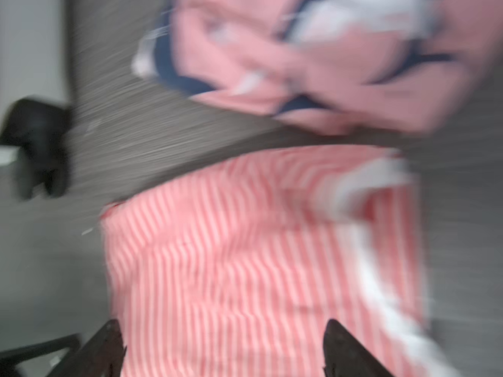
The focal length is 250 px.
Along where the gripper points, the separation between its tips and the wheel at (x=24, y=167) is 20.5 centimetres.
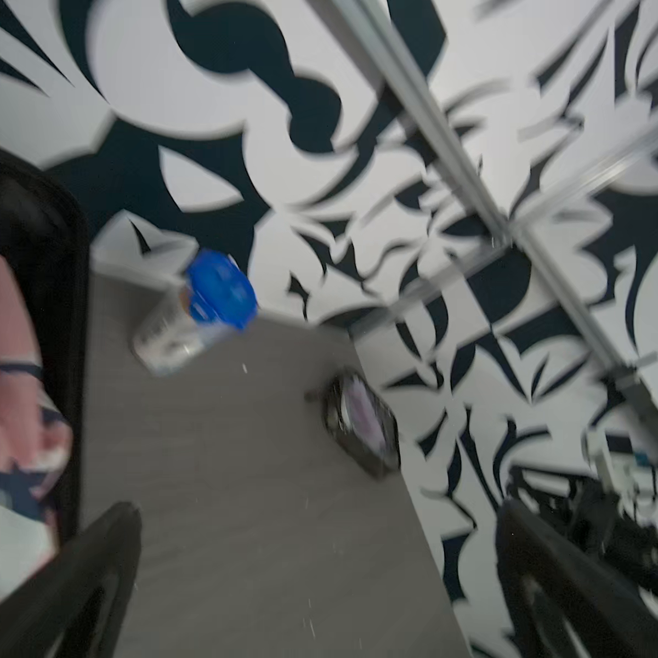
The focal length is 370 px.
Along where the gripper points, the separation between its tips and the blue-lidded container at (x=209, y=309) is 28.7 centimetres.
